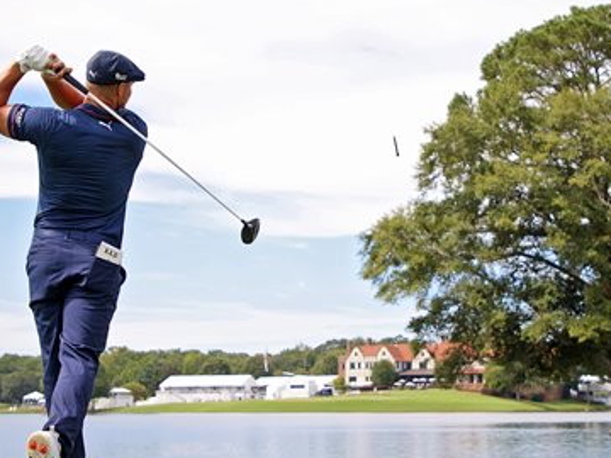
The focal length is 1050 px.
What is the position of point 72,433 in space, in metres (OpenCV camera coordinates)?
(-1.41, 1.24, 6.34)

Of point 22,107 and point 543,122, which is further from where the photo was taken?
point 543,122

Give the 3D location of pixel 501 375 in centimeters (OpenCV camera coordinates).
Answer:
(795, 596, 4255)

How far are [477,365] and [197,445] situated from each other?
1326cm

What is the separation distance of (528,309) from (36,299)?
34653 millimetres

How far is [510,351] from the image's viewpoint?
4105 cm

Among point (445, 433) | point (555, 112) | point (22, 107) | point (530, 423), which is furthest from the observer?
point (530, 423)

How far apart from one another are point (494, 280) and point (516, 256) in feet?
5.72

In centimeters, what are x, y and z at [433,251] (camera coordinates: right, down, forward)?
(482, 86, 3941)

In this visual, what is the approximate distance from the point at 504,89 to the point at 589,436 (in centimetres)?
1483

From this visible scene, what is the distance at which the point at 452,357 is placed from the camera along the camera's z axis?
1643 inches

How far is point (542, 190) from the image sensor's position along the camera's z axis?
124 feet

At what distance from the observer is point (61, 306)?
6.68 m

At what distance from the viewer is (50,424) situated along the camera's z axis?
6324mm

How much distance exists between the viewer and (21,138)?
6.54m

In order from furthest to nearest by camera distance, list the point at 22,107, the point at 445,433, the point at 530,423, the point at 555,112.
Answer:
1. the point at 530,423
2. the point at 445,433
3. the point at 555,112
4. the point at 22,107

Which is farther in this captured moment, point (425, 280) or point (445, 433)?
point (445, 433)

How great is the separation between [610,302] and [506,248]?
4922 mm

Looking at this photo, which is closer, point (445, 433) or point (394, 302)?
point (394, 302)

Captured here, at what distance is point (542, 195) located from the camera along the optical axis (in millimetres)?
37934

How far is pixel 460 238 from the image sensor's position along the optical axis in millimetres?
39251

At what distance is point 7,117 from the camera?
6521 mm

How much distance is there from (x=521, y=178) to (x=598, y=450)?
9682mm
